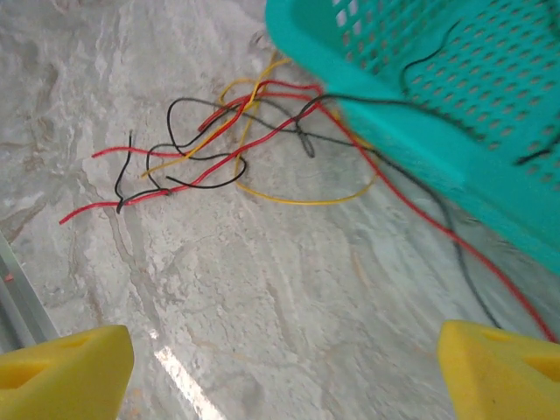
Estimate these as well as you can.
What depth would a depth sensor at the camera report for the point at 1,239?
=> 28.0 centimetres
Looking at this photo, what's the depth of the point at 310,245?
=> 22.8 centimetres
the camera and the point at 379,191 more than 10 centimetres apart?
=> yes
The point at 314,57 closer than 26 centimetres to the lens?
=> yes
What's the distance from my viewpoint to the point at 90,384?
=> 7.6 centimetres
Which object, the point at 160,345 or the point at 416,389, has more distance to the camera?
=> the point at 160,345
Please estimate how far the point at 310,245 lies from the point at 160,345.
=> 11.9 centimetres
